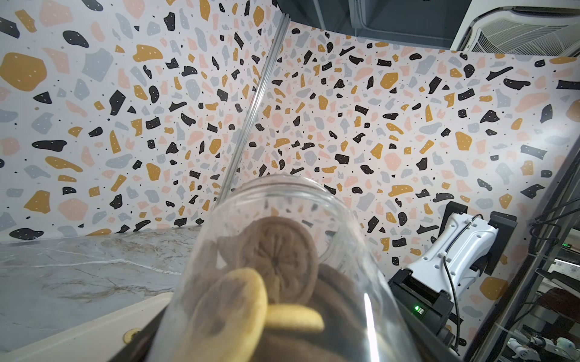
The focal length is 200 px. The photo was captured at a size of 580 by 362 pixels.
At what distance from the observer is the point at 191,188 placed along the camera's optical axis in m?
0.804

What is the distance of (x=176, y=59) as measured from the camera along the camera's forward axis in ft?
1.938

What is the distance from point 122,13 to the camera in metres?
0.464

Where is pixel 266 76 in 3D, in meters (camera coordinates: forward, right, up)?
(0.897, -0.087, 0.464)

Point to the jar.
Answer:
(282, 219)

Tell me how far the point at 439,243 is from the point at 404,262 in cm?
41.2

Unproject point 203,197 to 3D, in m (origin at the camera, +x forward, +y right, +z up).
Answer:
(0.873, -0.358, -0.036)

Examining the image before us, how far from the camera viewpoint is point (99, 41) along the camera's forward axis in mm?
449

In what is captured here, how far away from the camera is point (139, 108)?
556 millimetres

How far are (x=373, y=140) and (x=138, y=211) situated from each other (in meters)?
0.832

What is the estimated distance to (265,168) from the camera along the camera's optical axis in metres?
0.899

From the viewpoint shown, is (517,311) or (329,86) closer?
(517,311)

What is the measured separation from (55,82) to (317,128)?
2.369 ft

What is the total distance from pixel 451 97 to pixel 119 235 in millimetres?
1100

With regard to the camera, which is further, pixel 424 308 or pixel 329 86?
pixel 329 86

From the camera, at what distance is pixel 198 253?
0.067 m

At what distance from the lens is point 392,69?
0.740m
